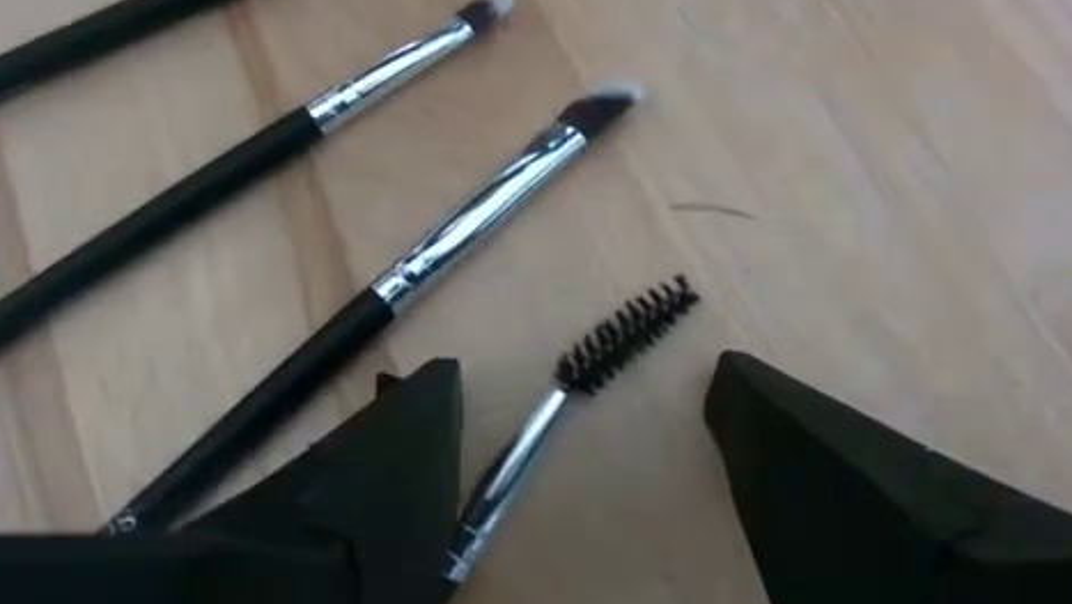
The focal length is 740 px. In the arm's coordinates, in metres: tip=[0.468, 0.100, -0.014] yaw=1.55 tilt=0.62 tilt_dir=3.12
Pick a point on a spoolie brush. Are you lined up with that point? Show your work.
Spoolie brush: pixel (570, 389)
Spot straight below the gripper: (587, 383)
Error right in the picture ≈ -0.004 m
Error up in the picture ≈ -0.002 m
Picture right, in the arm's axes = (cos(yaw), sin(yaw)) = (cos(1.55), sin(1.55)) = (0.021, 1.000)
Picture up, in the arm's axes = (-sin(yaw), cos(yaw)) = (-1.000, 0.021)
Move = error right × picture right + error up × picture up = -0.004 × (0.021, 1.000) + (-0.002) × (-1.000, 0.021) = (0.002, -0.004) m
Goal = tip + move = (0.468, 0.100) + (0.002, -0.004) = (0.470, 0.096) m
Length of the move = √(0.002² + (-0.004)²) = 0.004 m
Lined up (within 0.02 m)? 0.004 < 0.02, so yes
